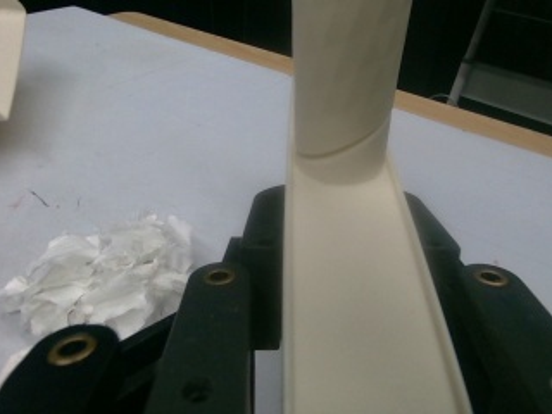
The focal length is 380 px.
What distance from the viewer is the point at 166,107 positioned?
35.5 centimetres

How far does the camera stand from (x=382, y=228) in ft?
0.27

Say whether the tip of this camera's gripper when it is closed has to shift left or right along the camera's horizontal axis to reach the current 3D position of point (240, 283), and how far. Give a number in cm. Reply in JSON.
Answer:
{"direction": "left", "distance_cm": 2.4}

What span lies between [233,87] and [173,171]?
0.16 meters

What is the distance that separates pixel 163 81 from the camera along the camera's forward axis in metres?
0.40

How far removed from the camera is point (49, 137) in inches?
12.11

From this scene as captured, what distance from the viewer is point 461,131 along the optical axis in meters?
0.35

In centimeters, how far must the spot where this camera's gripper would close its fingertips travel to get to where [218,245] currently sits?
12.6

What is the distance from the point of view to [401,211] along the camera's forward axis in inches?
3.38

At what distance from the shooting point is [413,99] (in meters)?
0.44

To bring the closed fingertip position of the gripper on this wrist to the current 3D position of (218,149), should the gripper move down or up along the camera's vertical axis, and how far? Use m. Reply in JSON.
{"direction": "up", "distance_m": 0.053}

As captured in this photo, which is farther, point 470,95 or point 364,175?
point 470,95

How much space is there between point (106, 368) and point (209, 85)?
14.75 inches

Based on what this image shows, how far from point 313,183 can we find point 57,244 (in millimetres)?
143

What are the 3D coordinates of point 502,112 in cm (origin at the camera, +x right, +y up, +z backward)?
(92.2, 38.3, -145.5)

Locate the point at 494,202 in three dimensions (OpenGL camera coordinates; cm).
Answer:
(16.3, 0.3, -26.8)

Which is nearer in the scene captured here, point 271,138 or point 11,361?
point 11,361

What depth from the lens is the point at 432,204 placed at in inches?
10.34

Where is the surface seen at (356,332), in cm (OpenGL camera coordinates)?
(1.4, -2.2, -6.5)

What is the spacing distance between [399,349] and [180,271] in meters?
0.16

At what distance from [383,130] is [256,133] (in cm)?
24.2

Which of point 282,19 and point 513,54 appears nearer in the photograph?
point 513,54

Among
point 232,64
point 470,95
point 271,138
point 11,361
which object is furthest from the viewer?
point 470,95

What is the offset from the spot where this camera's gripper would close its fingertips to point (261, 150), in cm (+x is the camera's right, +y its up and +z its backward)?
(-2.8, 5.2, -19.5)

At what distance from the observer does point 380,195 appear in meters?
0.09

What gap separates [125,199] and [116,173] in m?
0.03

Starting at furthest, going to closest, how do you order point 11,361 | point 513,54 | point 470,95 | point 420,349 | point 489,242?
point 470,95, point 513,54, point 489,242, point 11,361, point 420,349
